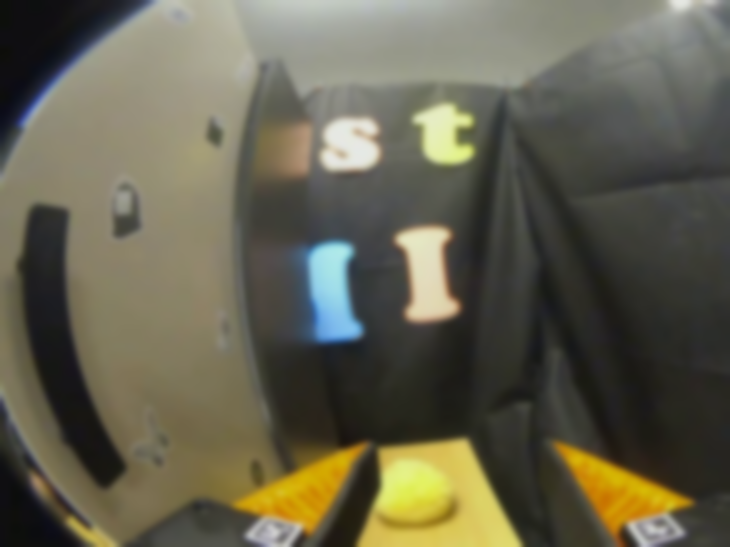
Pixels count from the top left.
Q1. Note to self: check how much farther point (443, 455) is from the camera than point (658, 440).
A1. ~31.2 cm

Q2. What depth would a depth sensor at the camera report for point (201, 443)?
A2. ~25.9 cm

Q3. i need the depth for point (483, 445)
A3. ~83.0 cm

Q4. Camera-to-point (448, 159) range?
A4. ~94.2 cm

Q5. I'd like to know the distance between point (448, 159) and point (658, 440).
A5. ~100.4 cm

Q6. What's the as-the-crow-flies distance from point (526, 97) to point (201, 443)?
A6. ~118.5 cm

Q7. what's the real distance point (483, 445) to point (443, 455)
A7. ~24.3 cm

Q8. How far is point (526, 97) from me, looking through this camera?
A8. ~82.5 cm

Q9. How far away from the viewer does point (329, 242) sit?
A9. ~92.4 cm

